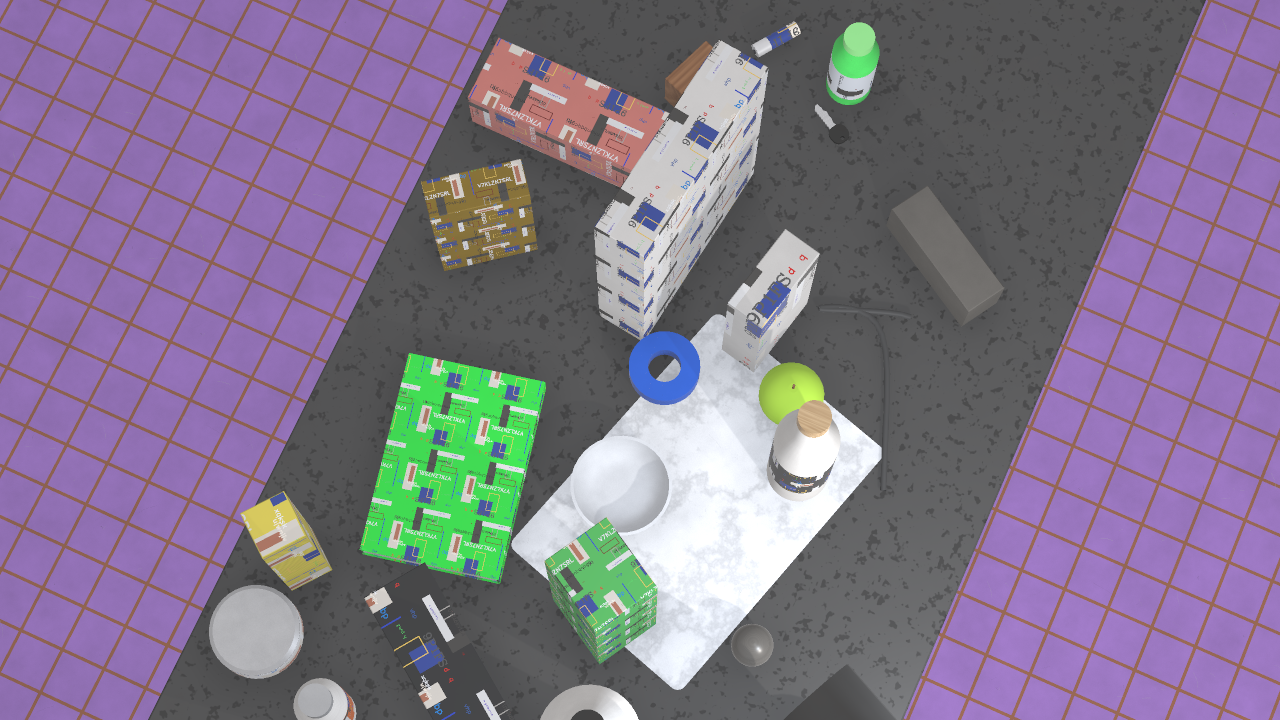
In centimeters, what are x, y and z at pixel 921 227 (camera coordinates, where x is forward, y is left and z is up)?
(228.5, -27.2, 12.8)

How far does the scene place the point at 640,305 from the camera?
7.193 feet

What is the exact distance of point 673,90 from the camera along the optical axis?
233.2cm

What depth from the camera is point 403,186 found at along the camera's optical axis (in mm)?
3175

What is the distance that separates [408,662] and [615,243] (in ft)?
1.320

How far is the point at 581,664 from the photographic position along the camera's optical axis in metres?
2.236

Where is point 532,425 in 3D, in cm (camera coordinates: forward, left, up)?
(226.8, 10.3, -6.3)

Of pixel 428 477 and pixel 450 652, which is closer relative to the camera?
pixel 450 652

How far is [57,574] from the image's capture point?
3.045 m

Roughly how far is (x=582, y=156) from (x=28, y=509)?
1.122 m

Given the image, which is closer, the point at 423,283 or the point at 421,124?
the point at 423,283

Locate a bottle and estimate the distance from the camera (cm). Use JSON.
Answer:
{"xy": [323, 701], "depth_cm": 211.4}

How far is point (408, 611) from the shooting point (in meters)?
2.041

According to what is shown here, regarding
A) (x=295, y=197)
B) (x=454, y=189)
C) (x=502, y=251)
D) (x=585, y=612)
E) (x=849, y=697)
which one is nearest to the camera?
(x=849, y=697)

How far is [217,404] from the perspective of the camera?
122.07 inches

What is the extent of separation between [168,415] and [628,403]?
3.287 feet

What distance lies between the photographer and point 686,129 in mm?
2065

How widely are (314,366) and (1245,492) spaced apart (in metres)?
1.226
